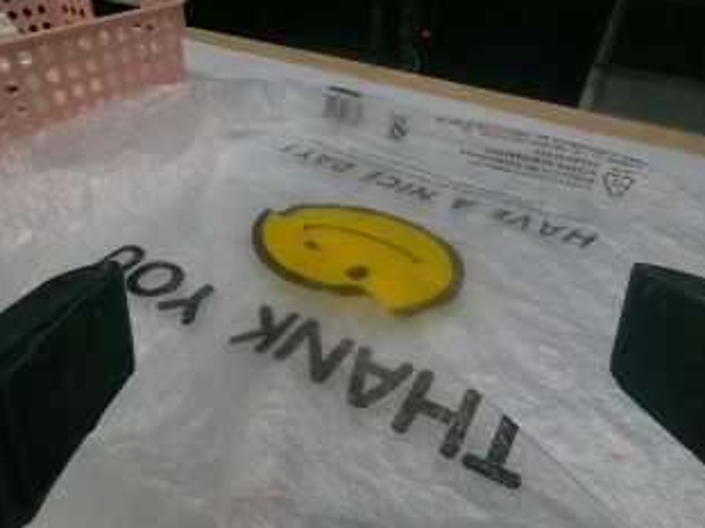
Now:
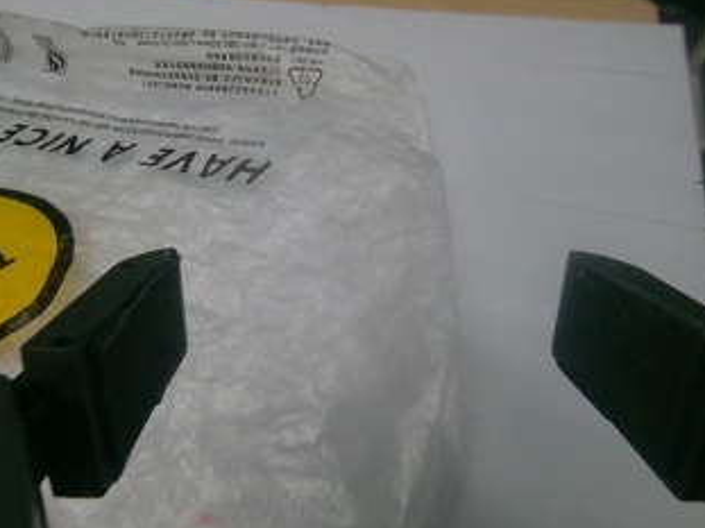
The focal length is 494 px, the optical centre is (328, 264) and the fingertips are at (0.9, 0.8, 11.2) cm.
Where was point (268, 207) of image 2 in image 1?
[605, 266]
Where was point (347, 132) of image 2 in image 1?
[660, 227]
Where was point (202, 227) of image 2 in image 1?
[555, 269]
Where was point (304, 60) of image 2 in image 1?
[619, 169]
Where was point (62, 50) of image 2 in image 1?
[408, 127]
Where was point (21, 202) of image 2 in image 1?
[403, 224]
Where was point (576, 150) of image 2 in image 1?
out of view
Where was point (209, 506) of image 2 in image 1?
[616, 449]
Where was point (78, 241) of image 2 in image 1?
[463, 259]
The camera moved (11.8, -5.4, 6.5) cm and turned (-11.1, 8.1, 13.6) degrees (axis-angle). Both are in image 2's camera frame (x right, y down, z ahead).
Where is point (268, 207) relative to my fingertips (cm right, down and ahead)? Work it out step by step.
In image 1: (605, 266)
Lens distortion: small
With the camera's turn undone = (605, 266) rotated by (11.1, -8.1, -13.6) degrees = (508, 117)
Disparity in x = 508 - 268 = 240 px
Pixels from centre = 508 - 328 = 180 px
Depth = (focal length · move right - pixels from centre · move ahead) / disparity = (494 · 11.8 - 180 · 6.5) / 240 = (5829.2 - 1170) / 240 = 4659.2 / 240 = 19.4 cm
Right of the camera = (x - centre x) · depth / focal length = (268 - 328) · 19.4 / 494 = -2.4 cm
Down from the camera = (y - centre y) · depth / focal length = (207 - 264) · 19.4 / 494 = -2.2 cm
Offset = (right, down, depth) - fingertips = (-2.4, -2.2, 19.4) - (0.9, 0.8, 11.2) = (-3.3, -3.0, 8.2) cm
Between the fingers? no
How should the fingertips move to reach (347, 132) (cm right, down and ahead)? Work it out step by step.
In image 1: (660, 227)
Lens distortion: small
With the camera's turn undone = (660, 227) rotated by (11.1, -8.1, -13.6) degrees = (552, 68)
Disparity in x = 552 - 347 = 205 px
Pixels from centre = 552 - 328 = 224 px
Depth = (focal length · move right - pixels from centre · move ahead) / disparity = (494 · 11.8 - 224 · 6.5) / 205 = (5829.2 - 1456) / 205 = 4373.2 / 205 = 21.3 cm
Right of the camera = (x - centre x) · depth / focal length = (347 - 328) · 21.3 / 494 = 0.8 cm
Down from the camera = (y - centre y) · depth / focal length = (132 - 264) · 21.3 / 494 = -5.7 cm
Offset = (right, down, depth) - fingertips = (0.8, -5.7, 21.3) - (0.9, 0.8, 11.2) = (-0.1, -6.5, 10.1) cm
Between the fingers? no
